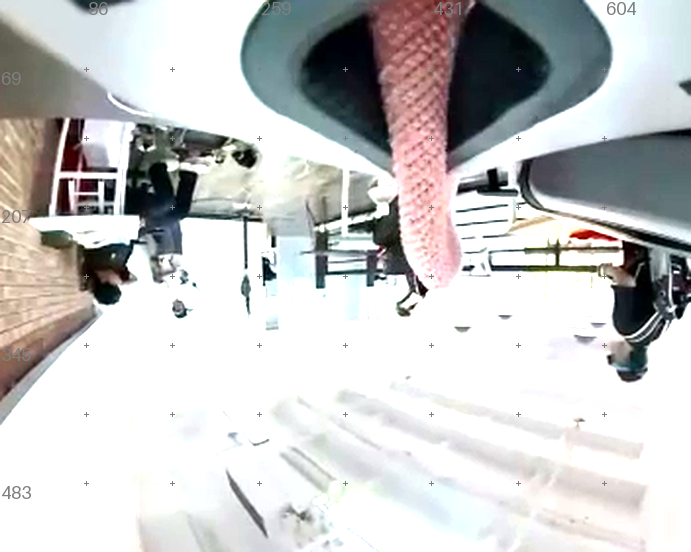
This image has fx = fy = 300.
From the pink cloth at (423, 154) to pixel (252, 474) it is 3.2 metres.
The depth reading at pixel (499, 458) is 3.0 metres.
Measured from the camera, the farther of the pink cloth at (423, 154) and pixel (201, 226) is pixel (201, 226).
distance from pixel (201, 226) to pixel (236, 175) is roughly 1.8 metres
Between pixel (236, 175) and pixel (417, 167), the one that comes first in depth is pixel (417, 167).
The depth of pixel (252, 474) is 2.5 metres.
